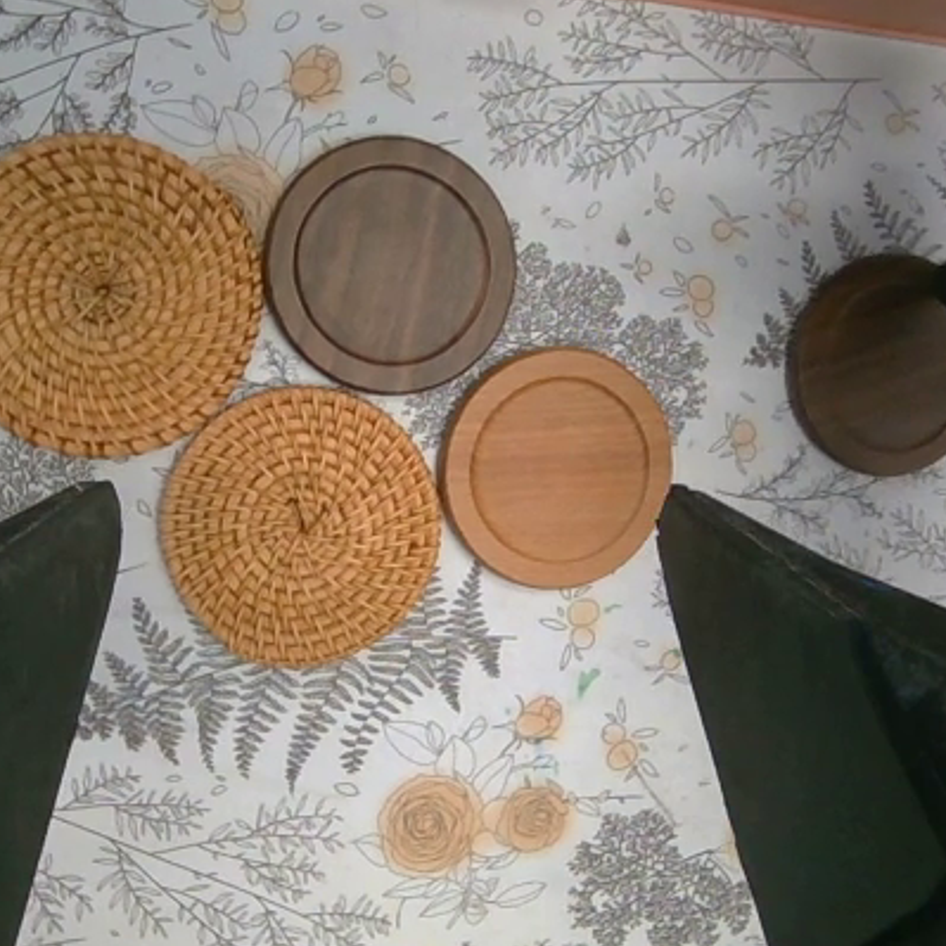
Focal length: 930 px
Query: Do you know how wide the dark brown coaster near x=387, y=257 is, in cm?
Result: ~8.8 cm
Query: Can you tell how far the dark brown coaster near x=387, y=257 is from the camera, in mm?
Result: ~326 mm
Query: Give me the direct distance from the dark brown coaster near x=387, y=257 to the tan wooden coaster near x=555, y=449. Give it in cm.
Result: ~9.3 cm
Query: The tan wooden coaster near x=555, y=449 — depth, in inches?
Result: ~13.5 in
